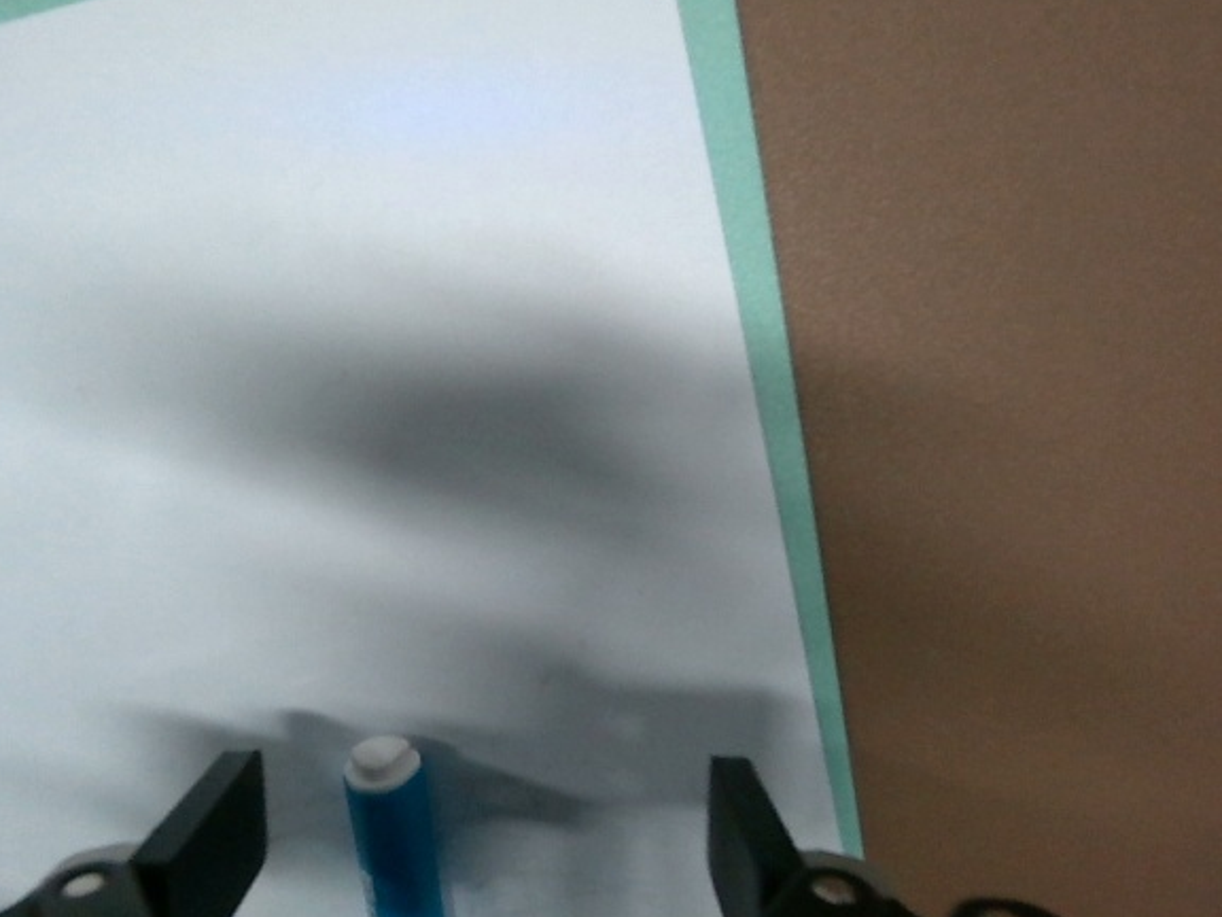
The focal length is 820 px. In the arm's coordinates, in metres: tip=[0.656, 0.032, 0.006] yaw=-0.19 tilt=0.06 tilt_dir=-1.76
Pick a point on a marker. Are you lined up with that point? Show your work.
Marker: pixel (395, 881)
Where the gripper would land: (496, 766)
Gap right in the picture ≈ -0.020 m
Gap up in the picture ≈ -0.019 m
Picture right, in the arm's axes = (cos(yaw), sin(yaw)) = (cos(-0.19), sin(-0.19)) = (0.982, -0.189)
Picture up, in the arm's axes = (-sin(yaw), cos(yaw)) = (0.189, 0.982)
Move = gap right × picture right + gap up × picture up = -0.020 × (0.982, -0.189) + (-0.019) × (0.189, 0.982) = (-0.023, -0.015) m
Goal = tip + move = (0.656, 0.032) + (-0.023, -0.015) = (0.633, 0.017) m
Distance to move = √((-0.023)² + (-0.015)²) = 0.027 m
Lined up (within 0.02 m)? 0.027 ≥ 0.02, so no
